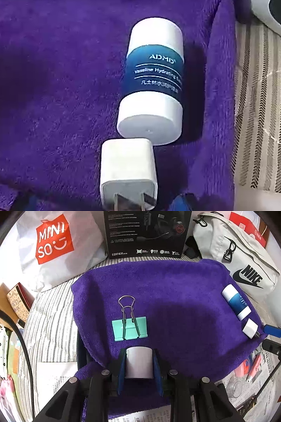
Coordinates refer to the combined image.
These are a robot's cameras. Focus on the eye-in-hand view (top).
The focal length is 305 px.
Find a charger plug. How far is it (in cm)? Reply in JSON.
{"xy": [129, 174], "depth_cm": 13.9}
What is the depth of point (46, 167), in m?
0.18
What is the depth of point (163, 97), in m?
0.16
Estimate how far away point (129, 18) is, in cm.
23.9
